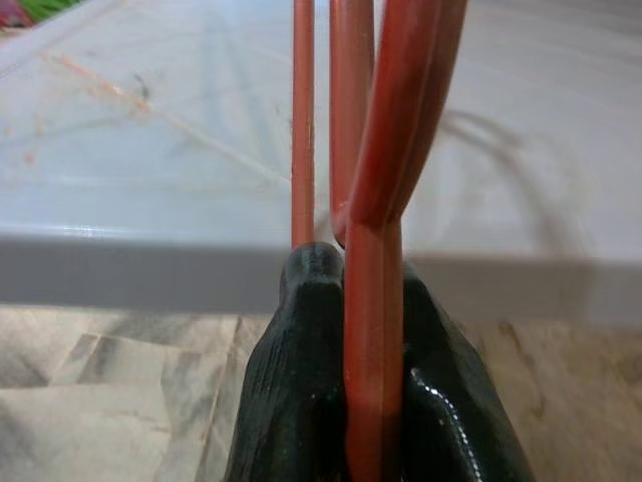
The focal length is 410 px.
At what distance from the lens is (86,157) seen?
0.584 ft

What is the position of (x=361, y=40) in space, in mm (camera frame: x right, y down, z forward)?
(7, -39, 78)

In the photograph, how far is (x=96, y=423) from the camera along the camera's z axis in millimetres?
798

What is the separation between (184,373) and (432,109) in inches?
36.96

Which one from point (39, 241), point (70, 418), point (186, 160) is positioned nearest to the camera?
point (39, 241)

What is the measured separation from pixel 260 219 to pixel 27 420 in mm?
928

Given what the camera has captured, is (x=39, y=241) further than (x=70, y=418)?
No

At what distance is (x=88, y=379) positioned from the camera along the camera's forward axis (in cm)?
86.0

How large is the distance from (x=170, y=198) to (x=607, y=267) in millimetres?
180

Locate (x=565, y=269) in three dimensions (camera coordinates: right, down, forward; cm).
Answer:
(9.9, 1.2, 16.8)

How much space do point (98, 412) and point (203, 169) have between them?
0.84m

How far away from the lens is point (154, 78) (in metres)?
0.25

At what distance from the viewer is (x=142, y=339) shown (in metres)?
0.94

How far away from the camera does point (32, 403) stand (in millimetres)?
819

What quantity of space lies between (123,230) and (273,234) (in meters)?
0.05

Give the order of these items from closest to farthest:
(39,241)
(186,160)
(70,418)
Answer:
(39,241) → (186,160) → (70,418)

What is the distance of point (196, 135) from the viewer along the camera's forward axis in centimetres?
19.8

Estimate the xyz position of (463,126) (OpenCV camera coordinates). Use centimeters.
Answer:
(7.9, -6.5, 23.2)

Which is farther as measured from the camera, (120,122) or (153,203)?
(120,122)

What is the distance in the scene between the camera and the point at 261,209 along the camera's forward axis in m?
0.16

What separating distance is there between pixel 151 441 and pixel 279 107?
2.571ft

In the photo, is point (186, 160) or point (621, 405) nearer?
point (186, 160)

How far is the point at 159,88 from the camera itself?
0.24m
